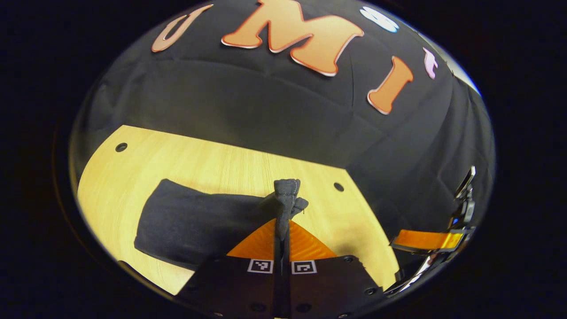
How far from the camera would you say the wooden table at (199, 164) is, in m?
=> Roughly 0.300 m.
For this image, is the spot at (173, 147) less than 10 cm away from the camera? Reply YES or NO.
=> NO
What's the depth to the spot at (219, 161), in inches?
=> Close to 13.4 in.
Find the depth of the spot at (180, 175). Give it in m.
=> 0.248 m from the camera.
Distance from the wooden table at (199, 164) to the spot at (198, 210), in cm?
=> That's roughly 14.3 cm.
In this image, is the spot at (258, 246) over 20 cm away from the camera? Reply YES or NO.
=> NO
